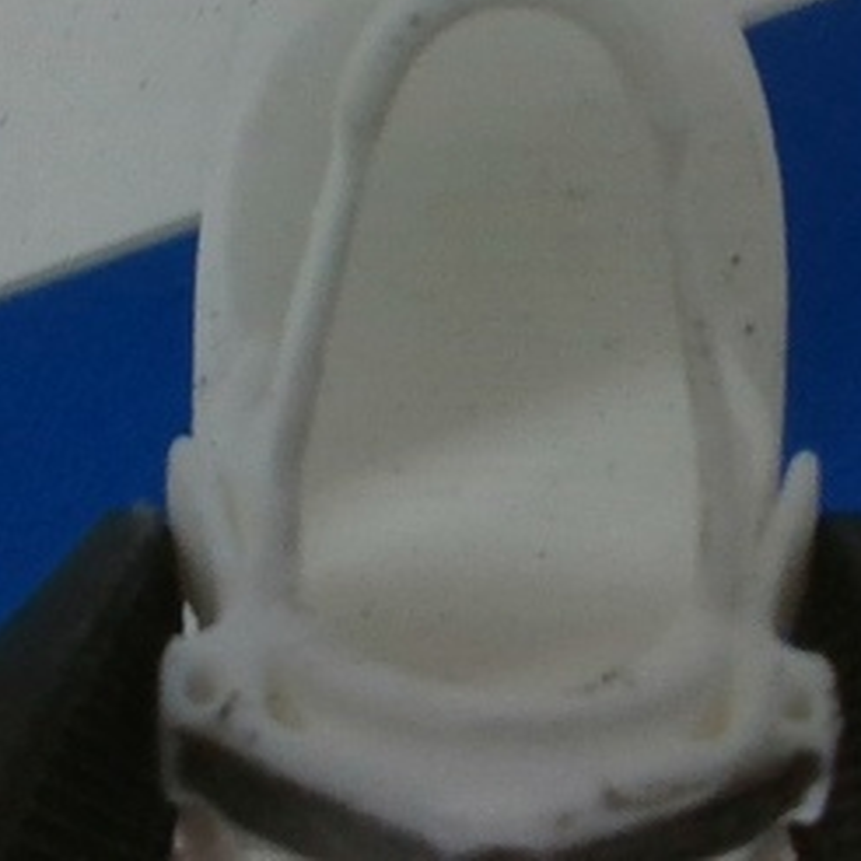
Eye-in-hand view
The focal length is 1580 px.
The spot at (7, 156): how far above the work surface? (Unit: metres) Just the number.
0.000
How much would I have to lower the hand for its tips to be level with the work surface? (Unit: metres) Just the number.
0.079
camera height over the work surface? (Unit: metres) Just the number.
0.196
